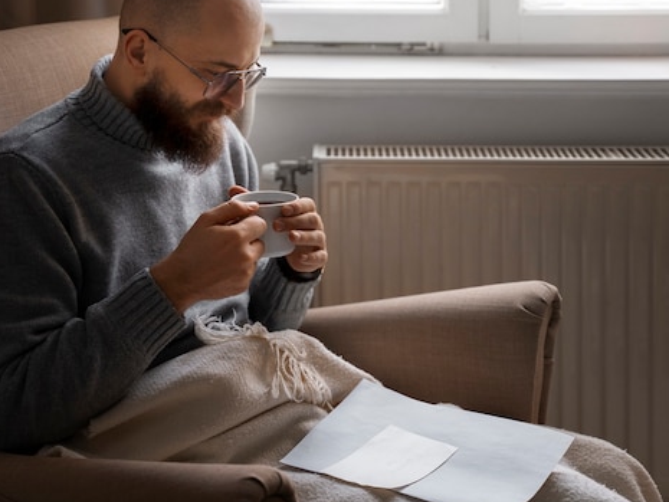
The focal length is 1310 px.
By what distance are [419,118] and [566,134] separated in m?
0.28

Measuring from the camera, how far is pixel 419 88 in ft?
8.08

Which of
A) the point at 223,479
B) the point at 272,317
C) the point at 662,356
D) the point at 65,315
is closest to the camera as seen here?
the point at 223,479

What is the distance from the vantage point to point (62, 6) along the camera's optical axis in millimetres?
2260

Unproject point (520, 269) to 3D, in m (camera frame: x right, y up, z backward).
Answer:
(0.34, -0.03, -2.42)

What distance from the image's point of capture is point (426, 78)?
245 centimetres

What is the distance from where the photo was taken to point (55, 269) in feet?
5.06

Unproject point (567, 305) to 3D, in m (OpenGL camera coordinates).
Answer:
(0.43, -0.10, -2.43)

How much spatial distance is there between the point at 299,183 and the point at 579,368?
0.62 meters

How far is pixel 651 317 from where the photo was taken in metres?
2.41

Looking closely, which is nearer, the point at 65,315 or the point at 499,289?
the point at 65,315

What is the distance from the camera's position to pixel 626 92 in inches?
96.5

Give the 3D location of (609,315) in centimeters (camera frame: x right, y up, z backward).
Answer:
(50, -12, -242)

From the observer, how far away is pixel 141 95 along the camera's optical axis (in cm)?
170

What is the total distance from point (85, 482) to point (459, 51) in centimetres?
157

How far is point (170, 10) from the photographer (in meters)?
1.67

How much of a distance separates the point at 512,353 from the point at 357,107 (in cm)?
73

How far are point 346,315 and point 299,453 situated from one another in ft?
1.28

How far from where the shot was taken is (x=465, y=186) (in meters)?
2.38

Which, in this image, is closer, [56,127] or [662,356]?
[56,127]

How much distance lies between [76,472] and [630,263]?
1.30m

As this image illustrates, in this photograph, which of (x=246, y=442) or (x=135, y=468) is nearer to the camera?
(x=135, y=468)

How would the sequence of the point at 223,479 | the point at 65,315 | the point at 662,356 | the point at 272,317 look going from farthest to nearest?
the point at 662,356 > the point at 272,317 > the point at 65,315 > the point at 223,479
